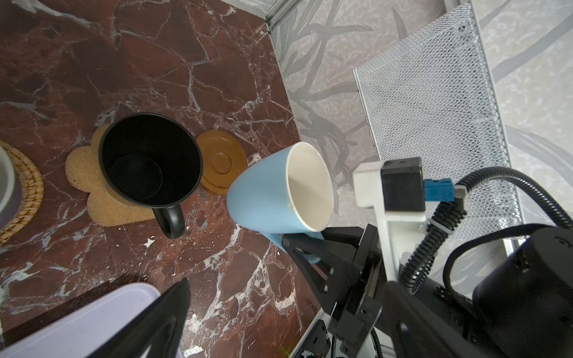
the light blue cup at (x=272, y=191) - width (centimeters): 7.4
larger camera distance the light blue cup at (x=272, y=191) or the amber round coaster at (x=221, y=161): amber round coaster
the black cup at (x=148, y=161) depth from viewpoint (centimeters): 27.7
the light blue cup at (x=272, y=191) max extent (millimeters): 116
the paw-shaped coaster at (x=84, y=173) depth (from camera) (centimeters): 23.3
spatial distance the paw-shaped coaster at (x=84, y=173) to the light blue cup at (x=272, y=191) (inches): 9.0
